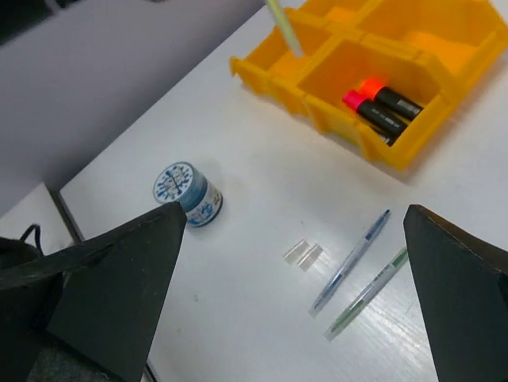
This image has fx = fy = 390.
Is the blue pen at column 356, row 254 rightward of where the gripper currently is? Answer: yep
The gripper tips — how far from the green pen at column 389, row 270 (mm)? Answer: That's about 291 mm.
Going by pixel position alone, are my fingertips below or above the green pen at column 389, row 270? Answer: In the image, the fingertips are above the green pen at column 389, row 270.
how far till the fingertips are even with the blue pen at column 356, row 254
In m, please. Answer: About 0.119 m, forward only.
